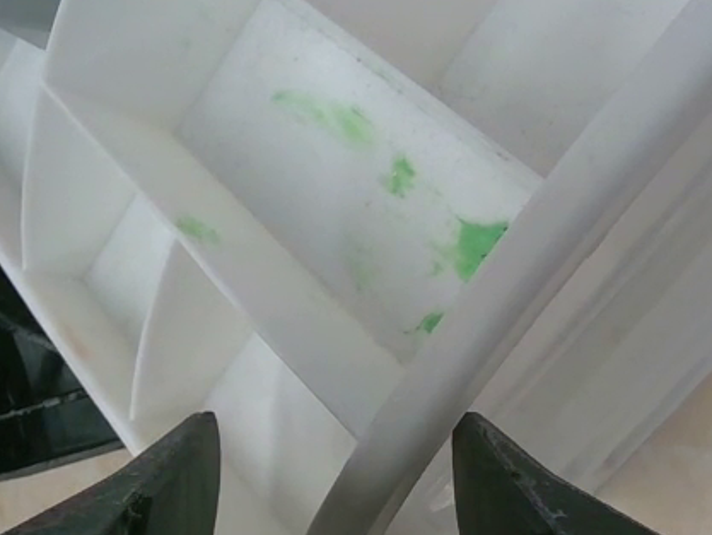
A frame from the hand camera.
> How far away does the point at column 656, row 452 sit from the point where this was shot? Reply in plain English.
Close to 0.325 m.
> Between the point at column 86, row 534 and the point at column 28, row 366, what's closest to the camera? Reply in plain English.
The point at column 86, row 534 is nearer the lens.
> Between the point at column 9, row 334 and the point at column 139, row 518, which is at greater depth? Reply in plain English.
The point at column 9, row 334.
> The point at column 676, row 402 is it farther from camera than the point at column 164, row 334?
yep
